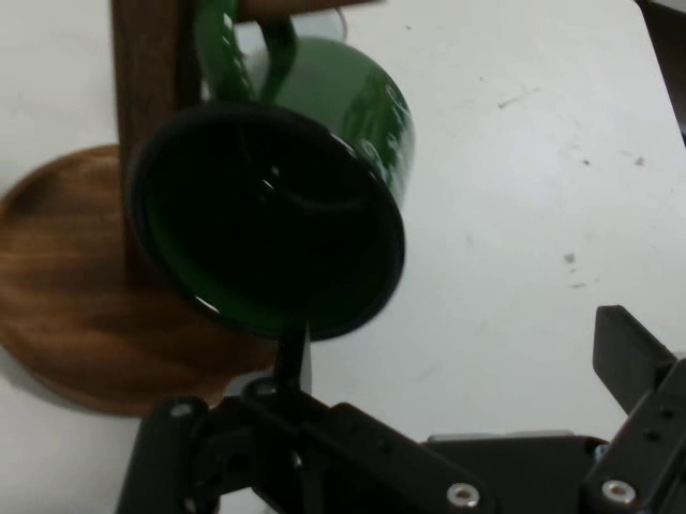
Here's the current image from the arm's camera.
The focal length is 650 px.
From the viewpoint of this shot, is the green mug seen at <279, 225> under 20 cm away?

Nope

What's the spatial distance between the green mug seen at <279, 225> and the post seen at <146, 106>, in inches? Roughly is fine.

~3 in

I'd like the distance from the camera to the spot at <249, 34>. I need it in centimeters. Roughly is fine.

Roughly 36 cm.

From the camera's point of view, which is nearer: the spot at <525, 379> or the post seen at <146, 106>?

The closer one is the post seen at <146, 106>.

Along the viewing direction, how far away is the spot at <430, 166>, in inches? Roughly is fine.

It's 15 in away.

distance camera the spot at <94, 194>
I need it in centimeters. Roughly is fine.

It's 32 cm away.

